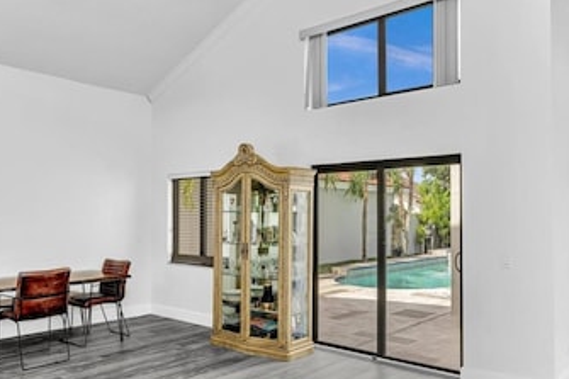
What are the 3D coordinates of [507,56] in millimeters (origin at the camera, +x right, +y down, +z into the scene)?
(1763, -1037, 4022)

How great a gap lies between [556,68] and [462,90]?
0.72m

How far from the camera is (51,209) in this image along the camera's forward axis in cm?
649

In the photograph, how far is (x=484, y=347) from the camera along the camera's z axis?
3997 mm

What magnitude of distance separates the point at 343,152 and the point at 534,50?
1969mm

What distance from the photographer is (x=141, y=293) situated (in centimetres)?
727

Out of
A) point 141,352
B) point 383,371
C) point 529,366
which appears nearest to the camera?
point 529,366

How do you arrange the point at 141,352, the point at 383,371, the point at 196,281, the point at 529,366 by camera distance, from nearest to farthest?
the point at 529,366 → the point at 383,371 → the point at 141,352 → the point at 196,281

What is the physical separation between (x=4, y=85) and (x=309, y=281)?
4.16 m

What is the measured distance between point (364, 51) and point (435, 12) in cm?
84

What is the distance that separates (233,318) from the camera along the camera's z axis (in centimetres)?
554

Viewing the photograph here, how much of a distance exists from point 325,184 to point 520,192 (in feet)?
6.87

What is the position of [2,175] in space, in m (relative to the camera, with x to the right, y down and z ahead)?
(-3.22, -0.14, 6.11)

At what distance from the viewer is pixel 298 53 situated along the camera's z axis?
5.70 metres

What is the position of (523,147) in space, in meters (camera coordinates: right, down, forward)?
(1.87, -0.32, 3.91)

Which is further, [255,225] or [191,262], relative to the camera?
[191,262]

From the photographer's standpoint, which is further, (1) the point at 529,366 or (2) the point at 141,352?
(2) the point at 141,352

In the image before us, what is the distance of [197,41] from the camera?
263 inches

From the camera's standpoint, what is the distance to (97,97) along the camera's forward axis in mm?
7002

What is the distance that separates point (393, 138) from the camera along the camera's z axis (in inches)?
188

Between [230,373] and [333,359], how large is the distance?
1032mm

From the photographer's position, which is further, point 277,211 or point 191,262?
point 191,262

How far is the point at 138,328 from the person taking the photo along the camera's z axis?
252 inches
